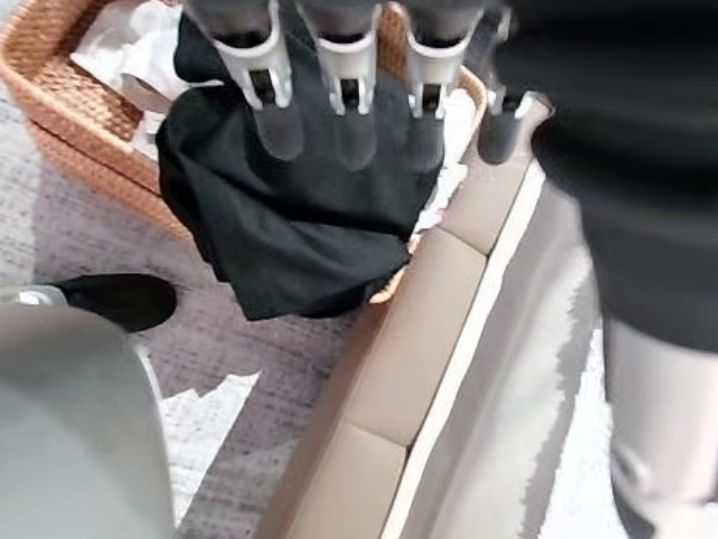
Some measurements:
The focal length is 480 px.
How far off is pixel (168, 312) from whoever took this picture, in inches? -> Estimated at 21.8in.
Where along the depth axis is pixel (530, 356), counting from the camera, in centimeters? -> I'd say 37.4cm.
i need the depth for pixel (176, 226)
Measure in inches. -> The depth is 21.3in.
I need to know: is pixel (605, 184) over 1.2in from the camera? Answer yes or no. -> yes
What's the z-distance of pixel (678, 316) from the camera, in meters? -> It's about 0.064m away.
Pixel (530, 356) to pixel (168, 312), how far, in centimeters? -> roughly 38.8cm
